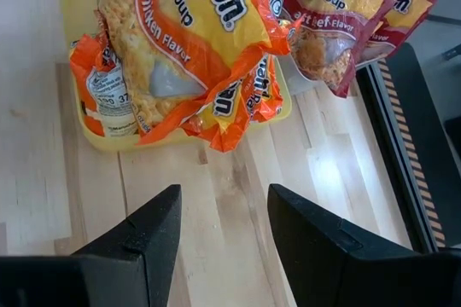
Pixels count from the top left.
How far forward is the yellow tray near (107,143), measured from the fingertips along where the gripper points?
10.9 cm

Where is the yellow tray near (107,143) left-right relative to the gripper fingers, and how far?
8.7 cm to the left

